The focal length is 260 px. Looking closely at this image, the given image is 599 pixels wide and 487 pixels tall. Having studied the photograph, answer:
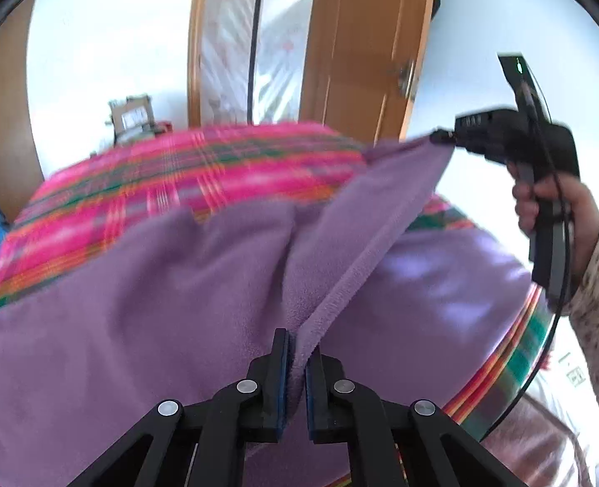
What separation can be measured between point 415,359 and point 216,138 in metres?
0.546

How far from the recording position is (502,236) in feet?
2.870

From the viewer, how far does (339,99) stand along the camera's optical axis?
4.313 feet

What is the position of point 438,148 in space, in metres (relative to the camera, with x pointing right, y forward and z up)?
(0.154, 0.245, 0.110)

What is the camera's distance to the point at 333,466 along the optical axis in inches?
4.07

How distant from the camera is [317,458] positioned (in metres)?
0.106

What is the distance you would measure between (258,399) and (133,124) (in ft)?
4.432

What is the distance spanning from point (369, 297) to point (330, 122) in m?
1.478

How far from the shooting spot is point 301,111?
1750mm

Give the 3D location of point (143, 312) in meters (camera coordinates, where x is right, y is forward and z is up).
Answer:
(-0.095, 0.131, -0.040)

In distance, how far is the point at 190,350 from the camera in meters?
0.123

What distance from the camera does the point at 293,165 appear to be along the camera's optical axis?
0.412 metres

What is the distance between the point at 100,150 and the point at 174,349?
4.326ft

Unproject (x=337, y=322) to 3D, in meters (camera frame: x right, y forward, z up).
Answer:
(0.028, 0.180, -0.057)

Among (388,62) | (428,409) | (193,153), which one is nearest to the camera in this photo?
(428,409)

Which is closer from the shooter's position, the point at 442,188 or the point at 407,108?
the point at 407,108

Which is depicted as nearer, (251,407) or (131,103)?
(251,407)

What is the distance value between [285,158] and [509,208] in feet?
3.247

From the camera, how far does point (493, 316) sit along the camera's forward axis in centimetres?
19.7

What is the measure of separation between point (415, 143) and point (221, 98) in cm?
161.9

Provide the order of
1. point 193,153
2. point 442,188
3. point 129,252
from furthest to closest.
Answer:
point 442,188 > point 193,153 > point 129,252

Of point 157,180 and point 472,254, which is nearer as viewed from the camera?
point 472,254

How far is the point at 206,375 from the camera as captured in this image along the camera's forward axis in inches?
4.50
